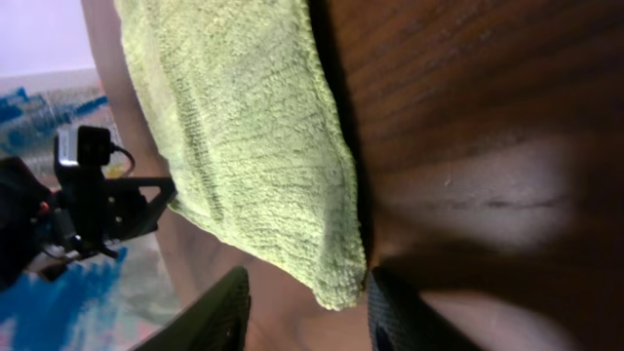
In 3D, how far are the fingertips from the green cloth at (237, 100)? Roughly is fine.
~8 cm
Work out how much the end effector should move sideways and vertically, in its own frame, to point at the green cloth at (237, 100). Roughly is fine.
3 cm to the left and 5 cm up
